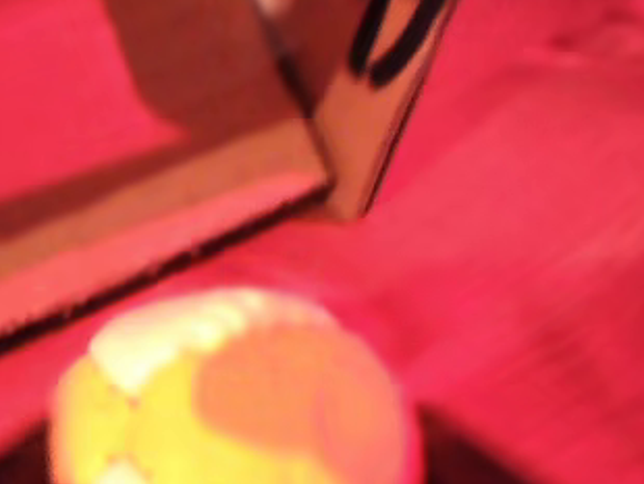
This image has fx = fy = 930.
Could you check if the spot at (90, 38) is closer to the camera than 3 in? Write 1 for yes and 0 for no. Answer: 0
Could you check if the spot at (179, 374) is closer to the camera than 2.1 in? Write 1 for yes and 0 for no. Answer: 0
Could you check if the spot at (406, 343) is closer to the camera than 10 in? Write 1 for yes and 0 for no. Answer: 1
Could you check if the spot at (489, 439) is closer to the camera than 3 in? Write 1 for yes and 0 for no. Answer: 0
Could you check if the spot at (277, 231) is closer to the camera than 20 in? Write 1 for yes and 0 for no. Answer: 1
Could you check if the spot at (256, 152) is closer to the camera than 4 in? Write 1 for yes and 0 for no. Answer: 0
